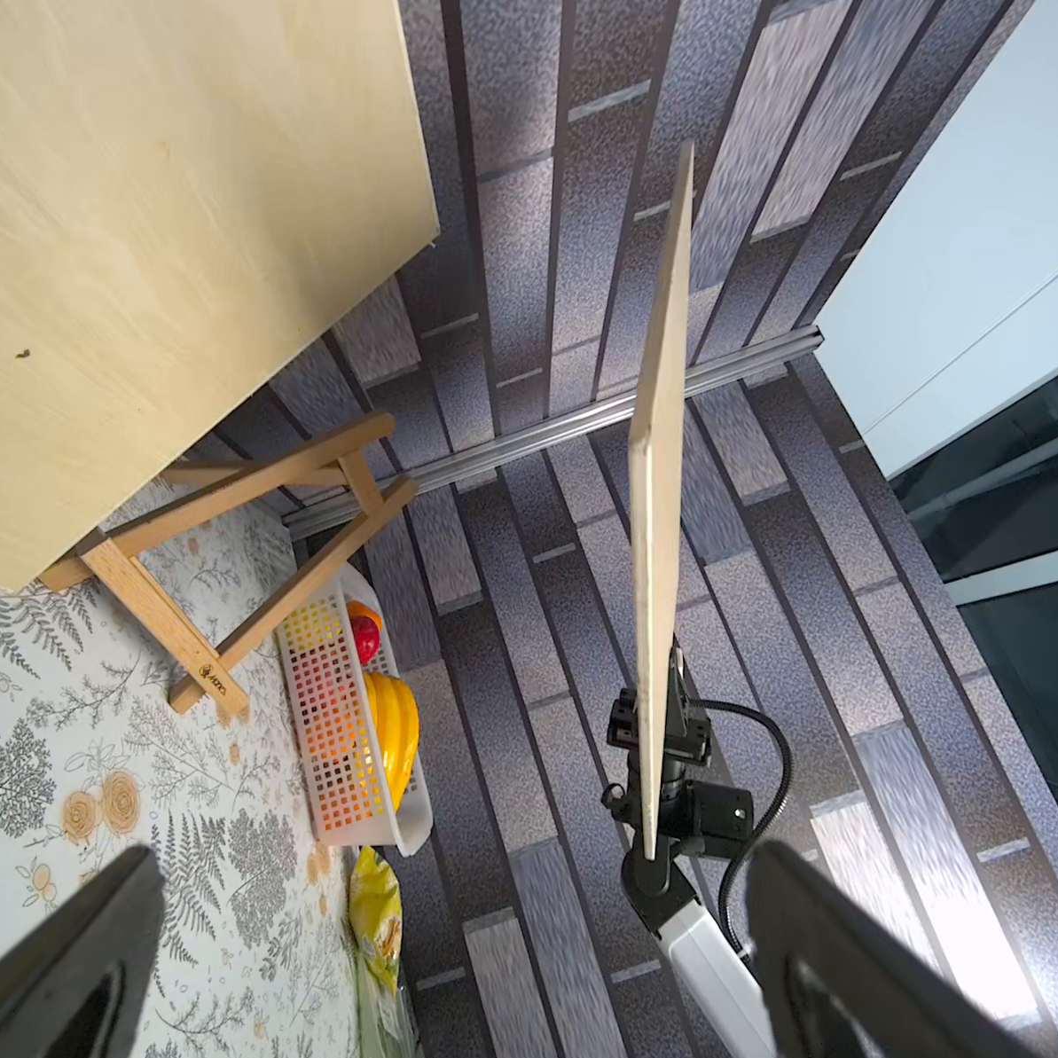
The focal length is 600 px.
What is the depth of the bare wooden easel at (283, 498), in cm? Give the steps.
Physical size ≈ 21.9 cm
Opposite edges: (153, 636), (361, 417)
Size in pixels = sqrt((361 - 153)^2 + (636 - 417)^2) = 302 px
Distance from the camera = focal length * physical size / size in pixels = 600 * 21.9 / 302 = 43.5 cm
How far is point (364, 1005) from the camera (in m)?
0.68
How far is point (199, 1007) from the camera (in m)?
0.43
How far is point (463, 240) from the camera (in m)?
0.59
